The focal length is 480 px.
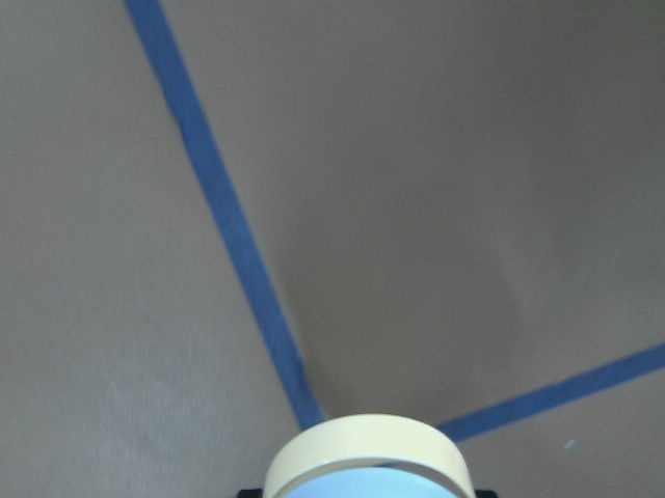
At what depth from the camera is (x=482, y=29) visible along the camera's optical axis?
163 mm

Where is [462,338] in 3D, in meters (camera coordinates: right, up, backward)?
(0.049, -0.033, -0.182)

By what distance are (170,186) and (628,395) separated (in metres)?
0.192

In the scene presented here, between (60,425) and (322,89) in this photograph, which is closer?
(322,89)

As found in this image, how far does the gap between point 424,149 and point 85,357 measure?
0.484 ft

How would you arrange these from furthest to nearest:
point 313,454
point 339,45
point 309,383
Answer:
point 309,383 > point 339,45 > point 313,454

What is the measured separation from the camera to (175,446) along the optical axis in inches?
7.39

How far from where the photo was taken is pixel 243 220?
17.4cm

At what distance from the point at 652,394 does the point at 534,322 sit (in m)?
0.058

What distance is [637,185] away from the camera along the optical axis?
176 mm

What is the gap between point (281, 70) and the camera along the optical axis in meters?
0.163

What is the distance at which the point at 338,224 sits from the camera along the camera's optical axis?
17.5 cm

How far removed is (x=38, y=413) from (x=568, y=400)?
20.6 centimetres

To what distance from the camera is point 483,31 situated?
0.163 meters

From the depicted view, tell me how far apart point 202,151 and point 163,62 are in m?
0.031

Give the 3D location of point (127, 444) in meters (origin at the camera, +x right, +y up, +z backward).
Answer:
(-0.079, -0.074, -0.186)

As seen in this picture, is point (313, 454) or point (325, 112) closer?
point (313, 454)

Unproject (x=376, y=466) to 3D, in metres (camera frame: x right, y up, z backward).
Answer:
(0.011, -0.057, -0.127)

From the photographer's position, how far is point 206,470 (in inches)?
7.49

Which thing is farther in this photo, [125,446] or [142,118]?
[125,446]

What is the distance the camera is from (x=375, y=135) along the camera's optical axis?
0.169 m

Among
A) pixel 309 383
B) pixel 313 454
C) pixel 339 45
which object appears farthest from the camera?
pixel 309 383
